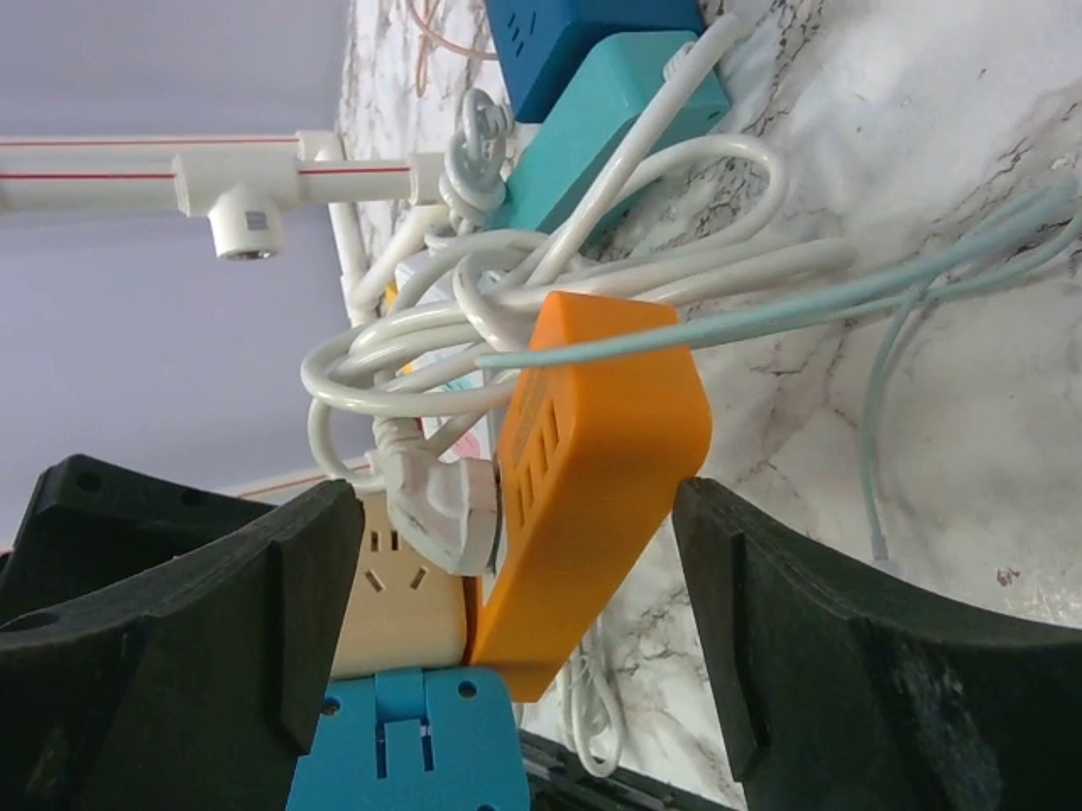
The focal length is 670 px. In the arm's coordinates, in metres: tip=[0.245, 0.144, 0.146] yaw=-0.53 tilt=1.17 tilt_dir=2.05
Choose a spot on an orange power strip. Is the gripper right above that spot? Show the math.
Orange power strip: pixel (592, 457)
Going straight down, the gripper lands at: (540, 491)
Offset right in the picture ≈ 0.014 m
Offset up in the picture ≈ 0.014 m
Picture right, in the arm's axes = (cos(yaw), sin(yaw)) = (cos(-0.53), sin(-0.53)) = (0.863, -0.506)
Picture up, in the arm's axes = (-sin(yaw), cos(yaw)) = (0.506, 0.863)
Move = offset right * picture right + offset up * picture up = 0.014 * (0.863, -0.506) + 0.014 * (0.506, 0.863) = (0.019, 0.005) m
New position = tip + move = (0.245, 0.144) + (0.019, 0.005) = (0.264, 0.149) m
Length of the move = sqrt(0.019^2 + 0.005^2) = 0.01965 m
Lined up (within 0.02 m)? 0.01965 < 0.02, so yes
